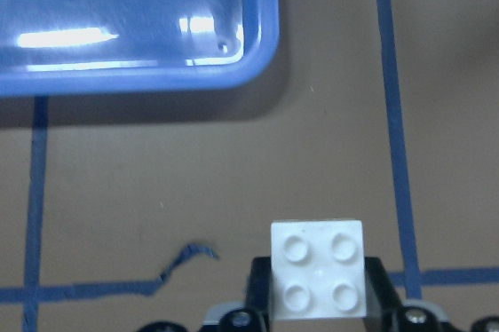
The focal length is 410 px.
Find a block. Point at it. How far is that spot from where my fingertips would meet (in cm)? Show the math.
Where the fingertips would meet: at (317, 285), depth ≈ 16.0 cm
Block: at (316, 256), depth ≈ 14.0 cm
Forward = object depth - fingertip depth = 14.0 - 16.0 = -2.0 cm
Right of the fingertips ≈ -0.2 cm
Down from the fingertips ≈ -1.8 cm
Total distance = √(forward² + right² + down²) = √((-2.0)² + (-0.2)² + (-1.8)²) = 2.7 cm
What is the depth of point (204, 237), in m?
0.260
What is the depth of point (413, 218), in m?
0.260
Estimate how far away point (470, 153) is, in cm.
27.0
